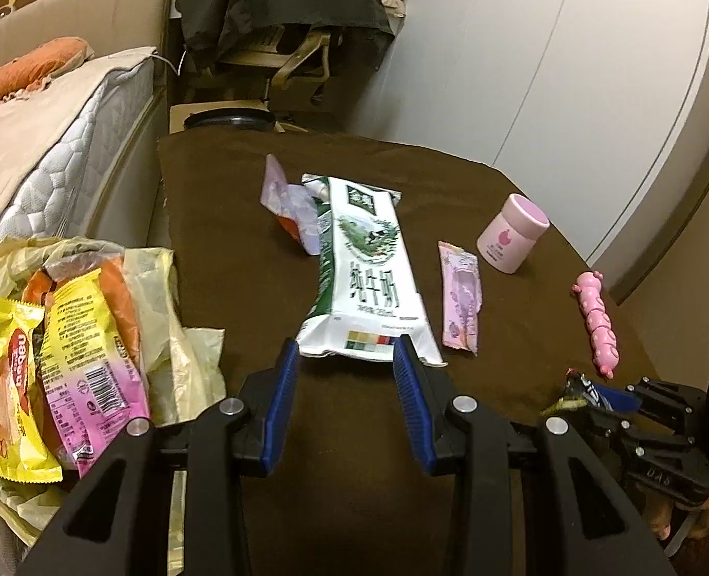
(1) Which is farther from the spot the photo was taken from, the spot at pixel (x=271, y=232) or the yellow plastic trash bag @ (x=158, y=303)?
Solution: the spot at pixel (x=271, y=232)
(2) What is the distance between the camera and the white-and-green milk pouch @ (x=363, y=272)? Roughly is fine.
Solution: 19cm
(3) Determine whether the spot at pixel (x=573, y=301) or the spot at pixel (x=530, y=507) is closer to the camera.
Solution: the spot at pixel (x=530, y=507)
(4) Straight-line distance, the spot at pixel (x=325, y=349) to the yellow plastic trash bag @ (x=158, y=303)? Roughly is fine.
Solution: 10cm
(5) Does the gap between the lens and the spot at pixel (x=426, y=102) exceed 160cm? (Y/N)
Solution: N
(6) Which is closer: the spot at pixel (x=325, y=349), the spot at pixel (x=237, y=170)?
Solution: the spot at pixel (x=325, y=349)
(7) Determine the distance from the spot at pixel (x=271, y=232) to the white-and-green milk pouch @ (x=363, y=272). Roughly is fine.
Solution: 8cm
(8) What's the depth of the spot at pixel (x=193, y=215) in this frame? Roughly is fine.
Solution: 21cm
